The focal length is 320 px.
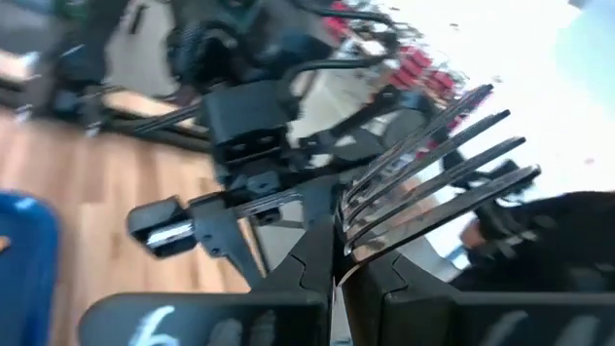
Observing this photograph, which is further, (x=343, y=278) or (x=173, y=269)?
(x=173, y=269)

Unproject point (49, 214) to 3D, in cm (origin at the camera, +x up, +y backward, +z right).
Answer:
(-6.0, -45.1, -37.4)

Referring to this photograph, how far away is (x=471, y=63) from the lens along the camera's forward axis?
3642mm

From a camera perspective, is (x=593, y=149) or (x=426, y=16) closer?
(x=593, y=149)

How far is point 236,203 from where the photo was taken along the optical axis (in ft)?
0.796

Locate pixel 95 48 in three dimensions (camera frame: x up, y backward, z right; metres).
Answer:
(0.217, -0.546, -0.369)

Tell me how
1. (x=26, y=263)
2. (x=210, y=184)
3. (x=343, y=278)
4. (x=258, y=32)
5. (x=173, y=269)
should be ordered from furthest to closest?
1. (x=210, y=184)
2. (x=173, y=269)
3. (x=26, y=263)
4. (x=258, y=32)
5. (x=343, y=278)

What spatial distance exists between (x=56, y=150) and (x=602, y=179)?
413.1 centimetres

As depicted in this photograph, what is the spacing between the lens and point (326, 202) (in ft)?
0.820

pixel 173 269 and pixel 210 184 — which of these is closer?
pixel 173 269

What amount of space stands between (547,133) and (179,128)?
12.660ft

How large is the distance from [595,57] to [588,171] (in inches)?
44.91

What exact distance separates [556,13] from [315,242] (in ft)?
14.327

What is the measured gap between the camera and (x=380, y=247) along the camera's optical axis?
3.13 inches

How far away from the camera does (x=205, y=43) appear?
262 millimetres

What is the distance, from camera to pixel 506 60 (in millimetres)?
3495

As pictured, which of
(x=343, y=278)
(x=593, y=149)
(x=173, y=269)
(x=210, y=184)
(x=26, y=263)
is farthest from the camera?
(x=593, y=149)

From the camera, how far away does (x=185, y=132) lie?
80.9 cm

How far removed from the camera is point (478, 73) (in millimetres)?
3642

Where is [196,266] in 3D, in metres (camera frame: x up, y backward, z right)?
(-0.167, -0.561, -0.200)

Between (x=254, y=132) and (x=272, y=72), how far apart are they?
5.8cm

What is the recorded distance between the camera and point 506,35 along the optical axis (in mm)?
3423

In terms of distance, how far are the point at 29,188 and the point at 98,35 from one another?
10.72 inches
